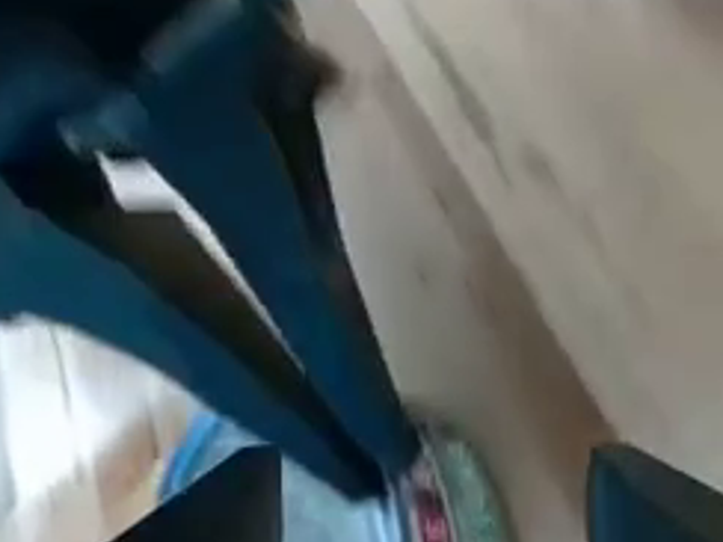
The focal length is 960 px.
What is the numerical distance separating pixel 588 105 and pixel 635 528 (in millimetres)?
122

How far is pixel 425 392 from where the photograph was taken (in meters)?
0.212

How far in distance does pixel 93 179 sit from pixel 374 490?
7.4 centimetres

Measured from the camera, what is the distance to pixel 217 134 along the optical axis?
149mm

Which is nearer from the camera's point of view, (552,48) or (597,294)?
(597,294)

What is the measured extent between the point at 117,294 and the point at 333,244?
0.126 ft

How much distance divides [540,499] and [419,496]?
0.028 metres

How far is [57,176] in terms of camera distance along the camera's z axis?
0.161 m

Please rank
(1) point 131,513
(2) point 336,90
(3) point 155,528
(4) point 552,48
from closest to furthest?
(3) point 155,528 < (4) point 552,48 < (2) point 336,90 < (1) point 131,513

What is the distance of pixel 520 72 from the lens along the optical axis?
212mm

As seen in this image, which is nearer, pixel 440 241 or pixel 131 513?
pixel 440 241

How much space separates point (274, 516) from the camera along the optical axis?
93 millimetres

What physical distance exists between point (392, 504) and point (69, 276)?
0.221 ft

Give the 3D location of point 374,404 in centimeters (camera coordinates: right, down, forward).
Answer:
(0.2, 2.3, 16.4)

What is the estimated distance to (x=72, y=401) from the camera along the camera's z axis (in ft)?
1.109

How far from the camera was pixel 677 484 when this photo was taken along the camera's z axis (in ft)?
0.306

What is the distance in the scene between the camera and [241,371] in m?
0.162

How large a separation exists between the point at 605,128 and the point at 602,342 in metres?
0.043

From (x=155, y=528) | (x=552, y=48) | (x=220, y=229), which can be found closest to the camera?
(x=155, y=528)

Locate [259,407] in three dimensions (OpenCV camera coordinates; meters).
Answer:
(-0.018, 0.023, 0.164)

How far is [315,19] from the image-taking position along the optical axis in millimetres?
275

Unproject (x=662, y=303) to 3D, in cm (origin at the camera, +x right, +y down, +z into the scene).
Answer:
(5.4, 0.6, 17.3)

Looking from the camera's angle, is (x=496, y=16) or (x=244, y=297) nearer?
(x=244, y=297)
